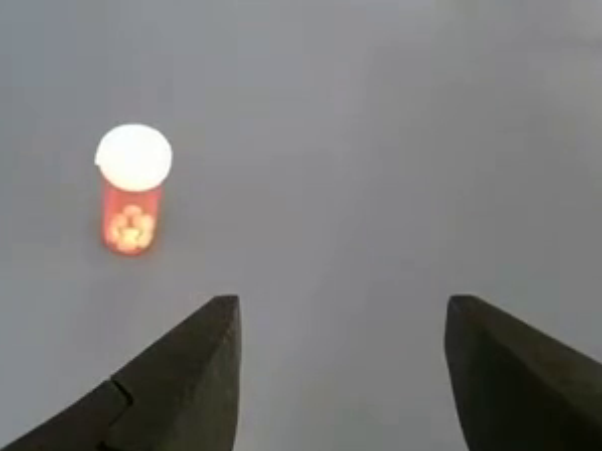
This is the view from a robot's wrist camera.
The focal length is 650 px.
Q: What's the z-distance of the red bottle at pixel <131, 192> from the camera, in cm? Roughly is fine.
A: 24 cm or so.
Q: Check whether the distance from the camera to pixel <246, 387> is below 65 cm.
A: yes
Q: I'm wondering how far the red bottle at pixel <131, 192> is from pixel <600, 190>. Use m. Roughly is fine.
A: My estimate is 0.28 m.
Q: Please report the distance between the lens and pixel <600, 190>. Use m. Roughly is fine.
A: Approximately 0.39 m.
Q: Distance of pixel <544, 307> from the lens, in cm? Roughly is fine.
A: Approximately 33 cm.
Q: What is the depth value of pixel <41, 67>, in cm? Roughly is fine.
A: It's roughly 33 cm from the lens.
